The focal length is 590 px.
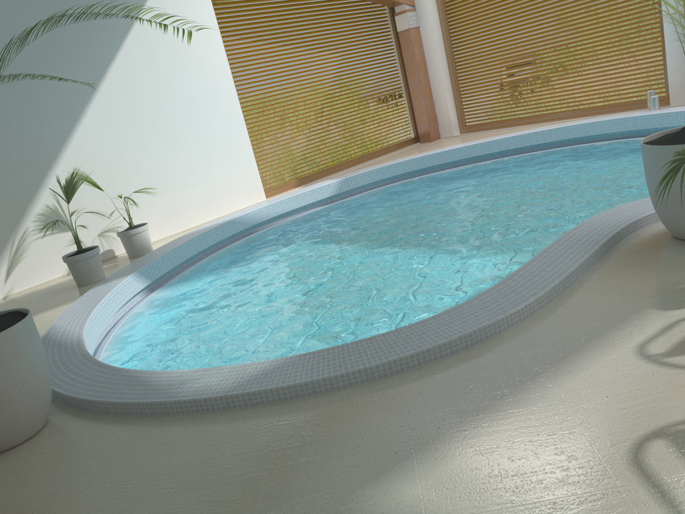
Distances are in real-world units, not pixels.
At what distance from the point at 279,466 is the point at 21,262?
6.04 meters

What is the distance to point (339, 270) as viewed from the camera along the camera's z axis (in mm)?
5842

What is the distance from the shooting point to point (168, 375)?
3.47 m

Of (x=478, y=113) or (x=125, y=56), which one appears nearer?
(x=125, y=56)

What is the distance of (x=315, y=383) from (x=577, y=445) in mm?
1286

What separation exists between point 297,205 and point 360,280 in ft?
12.7

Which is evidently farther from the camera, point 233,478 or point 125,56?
point 125,56

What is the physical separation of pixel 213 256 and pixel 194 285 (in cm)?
122

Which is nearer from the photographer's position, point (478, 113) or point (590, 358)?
point (590, 358)

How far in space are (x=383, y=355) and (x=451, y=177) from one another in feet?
21.5

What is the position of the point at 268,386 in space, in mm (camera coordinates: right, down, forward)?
(-376, 658, 3017)

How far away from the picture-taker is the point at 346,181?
372 inches

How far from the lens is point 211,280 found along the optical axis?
6.67m

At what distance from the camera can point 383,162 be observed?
10.7 meters

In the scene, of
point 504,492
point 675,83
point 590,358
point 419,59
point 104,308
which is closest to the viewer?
point 504,492

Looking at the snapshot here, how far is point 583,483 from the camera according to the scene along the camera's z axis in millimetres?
1963

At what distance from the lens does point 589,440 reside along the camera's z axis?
2163 mm

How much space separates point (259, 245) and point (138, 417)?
15.3ft

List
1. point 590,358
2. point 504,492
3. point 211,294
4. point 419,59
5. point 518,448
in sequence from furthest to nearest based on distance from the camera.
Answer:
point 419,59, point 211,294, point 590,358, point 518,448, point 504,492

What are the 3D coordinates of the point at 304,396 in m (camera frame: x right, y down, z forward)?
(-0.19, 0.70, 2.99)

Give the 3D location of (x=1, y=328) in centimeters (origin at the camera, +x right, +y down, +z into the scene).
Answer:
(-181, 38, 315)

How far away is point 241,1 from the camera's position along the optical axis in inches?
381

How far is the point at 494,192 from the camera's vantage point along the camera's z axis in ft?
24.6
